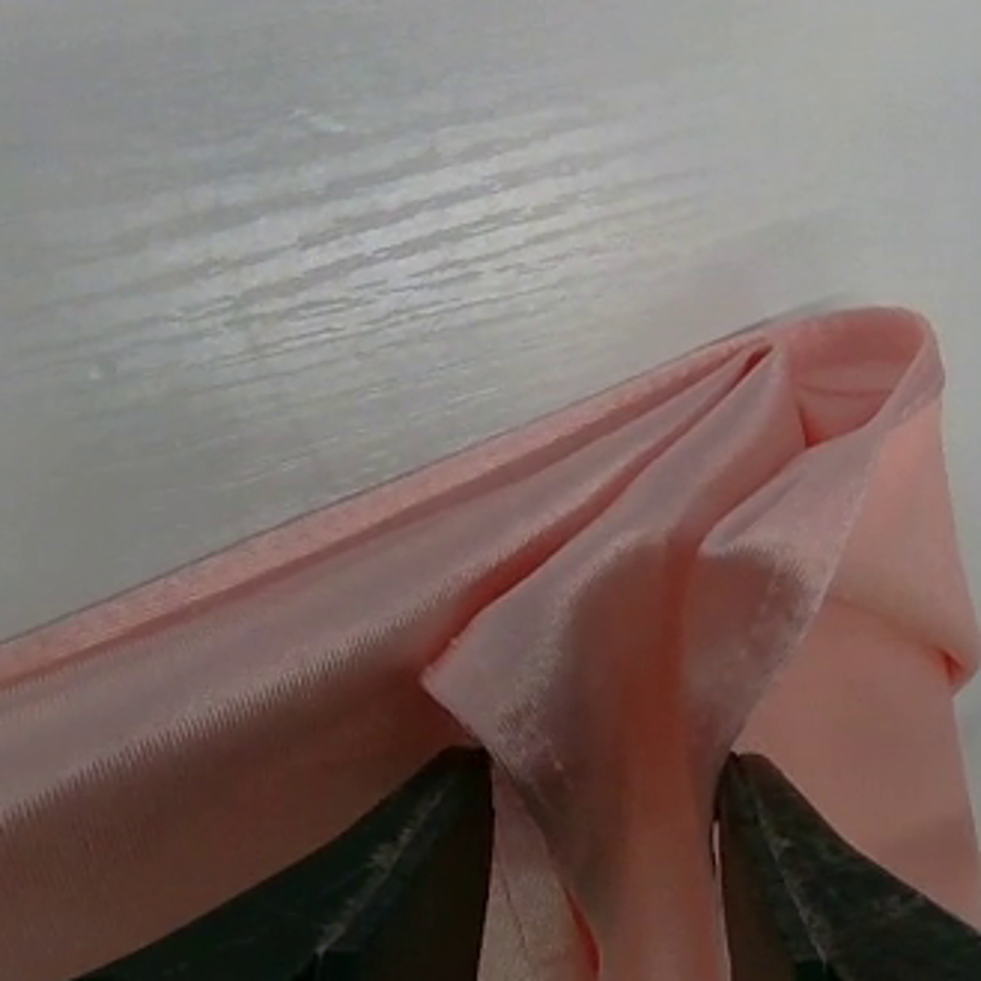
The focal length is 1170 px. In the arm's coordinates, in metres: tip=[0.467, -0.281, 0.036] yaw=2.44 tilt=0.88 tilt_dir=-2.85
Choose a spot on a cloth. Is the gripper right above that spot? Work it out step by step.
Cloth: pixel (690, 568)
Spot straight below the gripper: (567, 752)
Error right in the picture ≈ 0.020 m
Error up in the picture ≈ 0.023 m
Picture right, in the arm's axes = (cos(yaw), sin(yaw)) = (cos(2.44), sin(2.44)) = (-0.764, 0.645)
Picture up, in the arm's axes = (-sin(yaw), cos(yaw)) = (-0.645, -0.764)
Move = error right · picture right + error up · picture up = 0.020 · (-0.764, 0.645) + 0.023 · (-0.645, -0.764) = (-0.030, -0.005) m
Target = tip + move = (0.467, -0.281) + (-0.030, -0.005) = (0.437, -0.286) m
Length of the move = √((-0.030)² + (-0.005)²) = 0.030 m
Lined up (within 0.02 m)? 0.030 ≥ 0.02, so no
